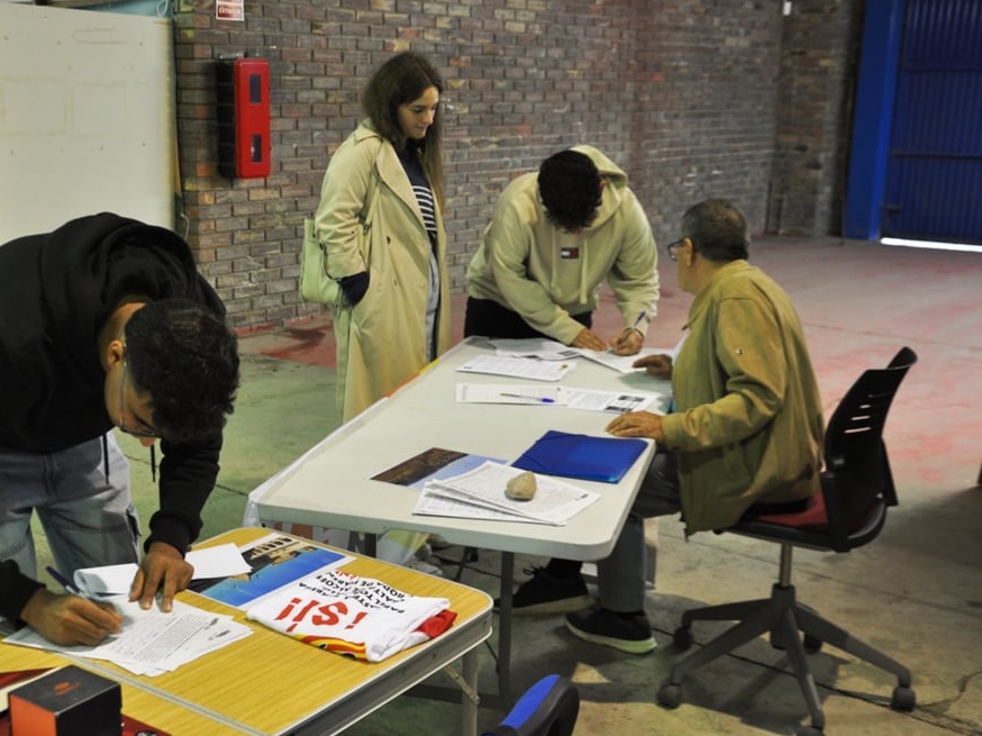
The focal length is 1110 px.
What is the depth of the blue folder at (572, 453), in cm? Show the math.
Edges: (513, 465), (647, 442)
Real span ≈ 34.1 cm
Apparent span = √((647 - 513)² + (465 - 442)²) = 136 px
Distance from the camera = focal length × real span / apparent span = 1110 × 34.1 / 136 = 278.3 cm
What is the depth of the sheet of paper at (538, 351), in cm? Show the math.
Edges: (488, 342), (578, 351)
Real span ≈ 31.9 cm
Apparent span = √((578 - 488)² + (351 - 342)²) = 90 px
Distance from the camera = focal length × real span / apparent span = 1110 × 31.9 / 90 = 393.4 cm
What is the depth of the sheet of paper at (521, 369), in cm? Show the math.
Edges: (466, 362), (568, 372)
Real span ≈ 34.1 cm
Apparent span = √((568 - 466)² + (372 - 362)²) = 102 px
Distance from the camera = focal length × real span / apparent span = 1110 × 34.1 / 102 = 371.1 cm
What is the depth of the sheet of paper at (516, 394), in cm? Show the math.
Edges: (455, 393), (564, 395)
Real span ≈ 33.2 cm
Apparent span = √((564 - 455)² + (395 - 393)²) = 109 px
Distance from the camera = focal length × real span / apparent span = 1110 × 33.2 / 109 = 338.1 cm
